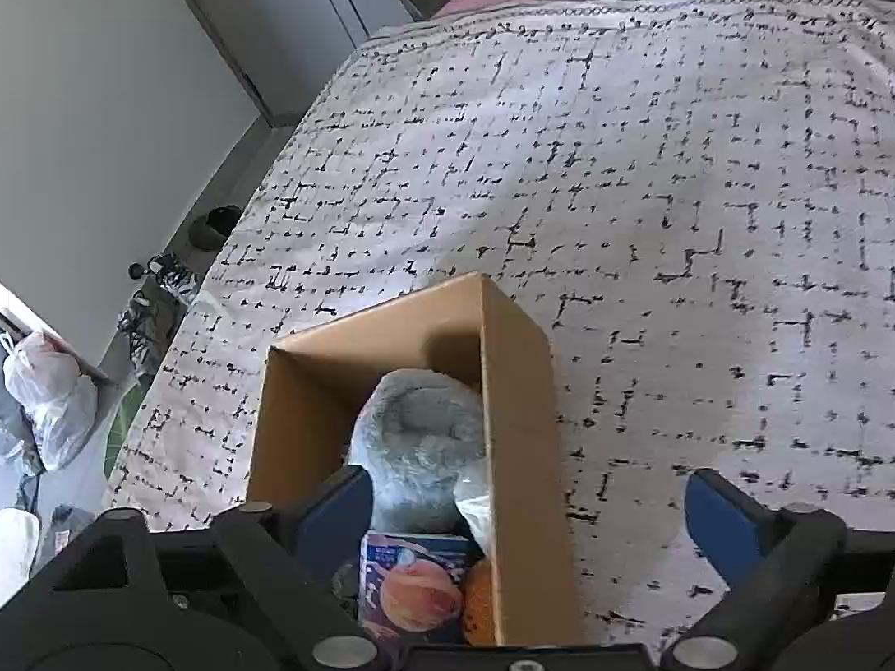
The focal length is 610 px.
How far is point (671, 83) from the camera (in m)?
0.508
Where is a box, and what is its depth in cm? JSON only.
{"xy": [460, 329], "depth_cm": 34.6}
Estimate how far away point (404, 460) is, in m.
0.292
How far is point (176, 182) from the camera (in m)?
1.427
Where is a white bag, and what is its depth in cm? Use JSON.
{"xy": [58, 400], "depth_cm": 112.6}
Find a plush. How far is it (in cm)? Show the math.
Position in the image: (419, 429)
Opposite edges: (351, 440), (472, 464)
Span in pixels = √((472 - 351)² + (464 - 440)²) = 123 px
Physical span ≈ 6.3 cm
Depth = focal length × physical span / span in pixels = 610 × 6.3 / 123 = 31.2 cm
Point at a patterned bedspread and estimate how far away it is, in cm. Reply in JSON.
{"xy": [780, 229], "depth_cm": 38.0}
